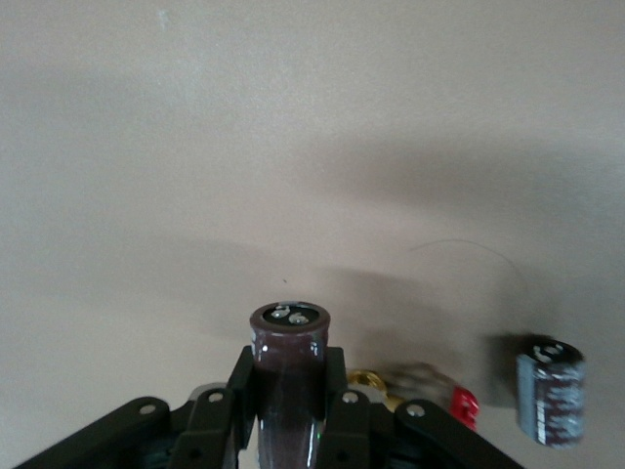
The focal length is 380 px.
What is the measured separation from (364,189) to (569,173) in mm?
100

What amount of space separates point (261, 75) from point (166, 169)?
0.255 ft

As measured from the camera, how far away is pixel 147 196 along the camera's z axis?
22.8cm

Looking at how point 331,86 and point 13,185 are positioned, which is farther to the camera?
point 13,185

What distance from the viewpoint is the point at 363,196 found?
205 mm

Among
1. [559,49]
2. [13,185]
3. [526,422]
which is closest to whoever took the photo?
[559,49]

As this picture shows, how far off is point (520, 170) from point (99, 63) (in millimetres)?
236

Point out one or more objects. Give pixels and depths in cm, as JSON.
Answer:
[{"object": "dark purple capacitor", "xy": [290, 366], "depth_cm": 12.9}]

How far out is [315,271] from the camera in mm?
220

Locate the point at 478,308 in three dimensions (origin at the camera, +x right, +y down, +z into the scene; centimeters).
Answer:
(9.0, 3.9, 20.9)

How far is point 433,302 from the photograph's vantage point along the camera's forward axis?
213 mm

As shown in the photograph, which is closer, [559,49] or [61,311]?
[559,49]

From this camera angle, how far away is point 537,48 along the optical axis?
0.568 ft

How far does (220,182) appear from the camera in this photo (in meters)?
0.217

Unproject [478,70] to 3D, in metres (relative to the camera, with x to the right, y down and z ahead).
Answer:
(0.078, -0.080, 0.180)

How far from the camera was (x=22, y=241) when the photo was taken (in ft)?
0.832

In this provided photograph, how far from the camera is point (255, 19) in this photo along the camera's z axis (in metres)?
0.192

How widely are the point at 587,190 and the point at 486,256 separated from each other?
2.22 inches
